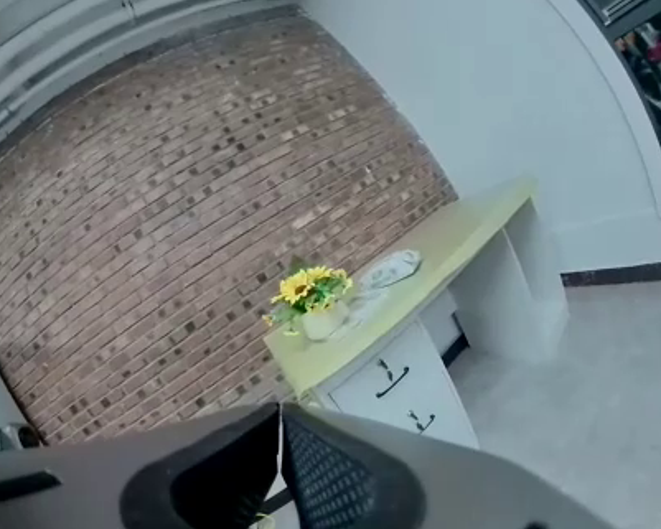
What's the depth of pixel (243, 167) in this frame in cm?
Answer: approx. 108.5 centimeters
is the closed drawer fronts near (386, 378) closer than 20 centimeters to the camera
Yes or no?
Answer: no
Calculate the distance from pixel (73, 244) to pixel (180, 289). Answer in cm.
Answer: approx. 56.7 centimeters
